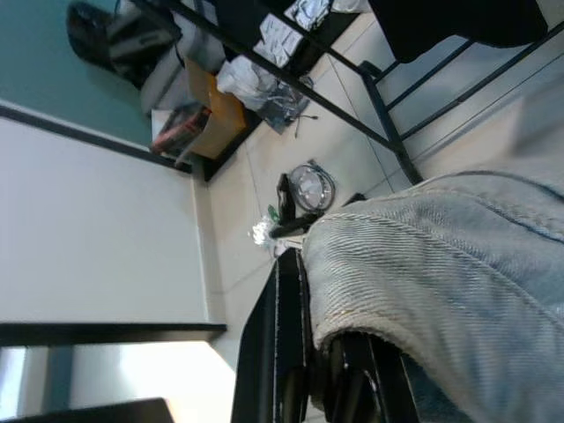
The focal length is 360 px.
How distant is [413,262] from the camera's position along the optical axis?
3.14 inches

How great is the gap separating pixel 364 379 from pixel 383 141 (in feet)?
2.643

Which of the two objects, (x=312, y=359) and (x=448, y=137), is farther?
(x=448, y=137)

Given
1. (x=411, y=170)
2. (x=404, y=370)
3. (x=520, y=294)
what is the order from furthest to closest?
(x=411, y=170) → (x=520, y=294) → (x=404, y=370)

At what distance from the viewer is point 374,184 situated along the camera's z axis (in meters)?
1.022

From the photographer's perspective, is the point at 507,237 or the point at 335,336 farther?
the point at 507,237

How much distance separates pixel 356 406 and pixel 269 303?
2.6cm

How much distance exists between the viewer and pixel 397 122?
0.993 metres

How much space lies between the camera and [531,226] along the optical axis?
0.325 feet

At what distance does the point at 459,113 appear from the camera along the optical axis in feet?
2.941

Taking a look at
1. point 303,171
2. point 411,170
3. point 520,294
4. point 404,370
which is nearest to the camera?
point 404,370

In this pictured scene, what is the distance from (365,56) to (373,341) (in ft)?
4.005

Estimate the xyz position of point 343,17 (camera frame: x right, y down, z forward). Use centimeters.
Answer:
(19.9, -67.0, 123.6)

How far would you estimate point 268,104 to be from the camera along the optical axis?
1377 millimetres

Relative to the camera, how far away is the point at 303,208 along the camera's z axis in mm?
1181

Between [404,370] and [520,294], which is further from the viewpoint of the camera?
[520,294]

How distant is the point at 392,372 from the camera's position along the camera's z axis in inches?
2.44

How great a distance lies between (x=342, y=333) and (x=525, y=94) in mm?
954

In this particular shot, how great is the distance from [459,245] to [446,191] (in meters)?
0.020

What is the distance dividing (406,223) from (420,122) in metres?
0.947

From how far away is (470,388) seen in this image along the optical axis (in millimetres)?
73

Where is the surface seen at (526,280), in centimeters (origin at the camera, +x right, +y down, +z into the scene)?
(5.8, 1.7, 8.6)

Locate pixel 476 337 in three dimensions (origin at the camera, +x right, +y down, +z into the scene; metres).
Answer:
(0.041, 0.027, 0.076)
